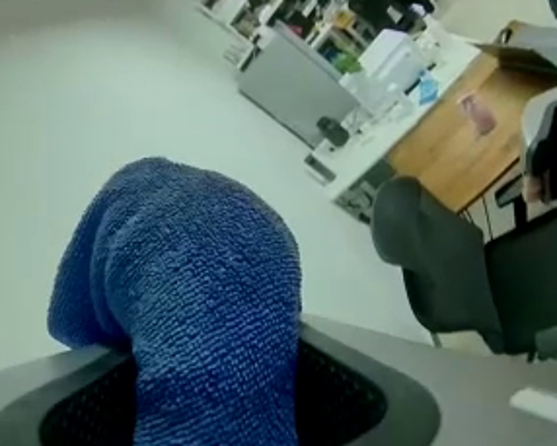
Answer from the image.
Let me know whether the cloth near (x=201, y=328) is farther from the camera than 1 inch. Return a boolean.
true
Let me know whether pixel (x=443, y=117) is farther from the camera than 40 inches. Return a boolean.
true
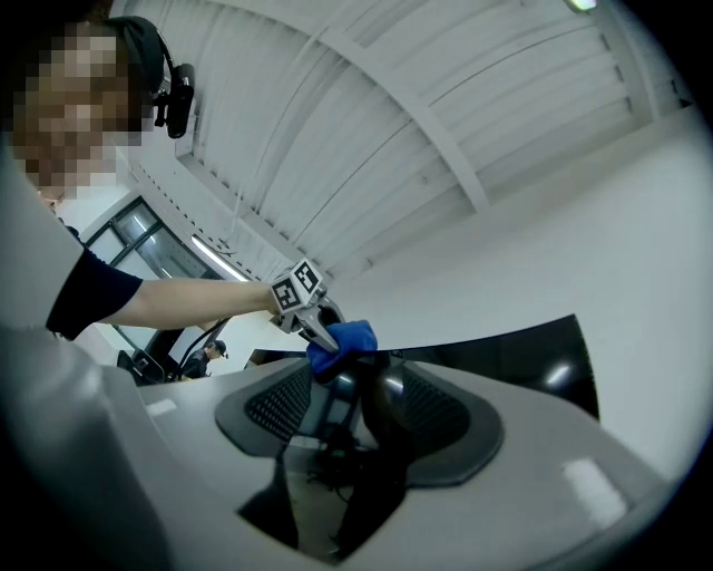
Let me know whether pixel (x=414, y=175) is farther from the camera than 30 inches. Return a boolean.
true
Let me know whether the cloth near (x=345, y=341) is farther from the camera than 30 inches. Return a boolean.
false
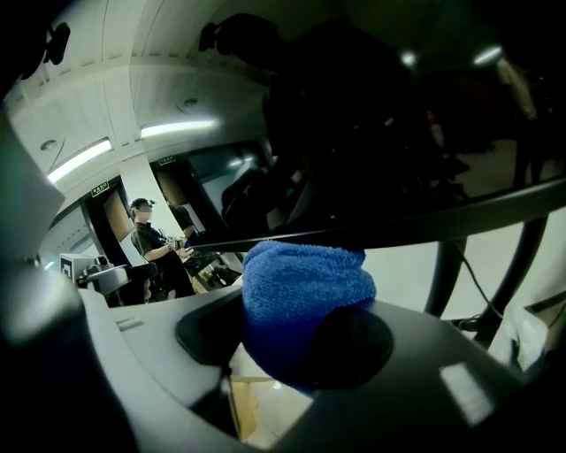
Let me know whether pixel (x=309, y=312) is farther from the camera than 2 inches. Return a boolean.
true
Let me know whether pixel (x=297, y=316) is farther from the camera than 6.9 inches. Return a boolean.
false
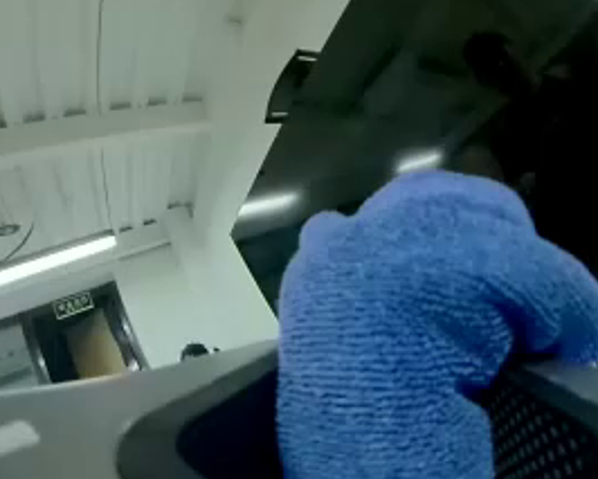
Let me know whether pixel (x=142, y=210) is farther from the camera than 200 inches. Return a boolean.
false
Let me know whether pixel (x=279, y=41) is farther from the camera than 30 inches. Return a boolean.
true
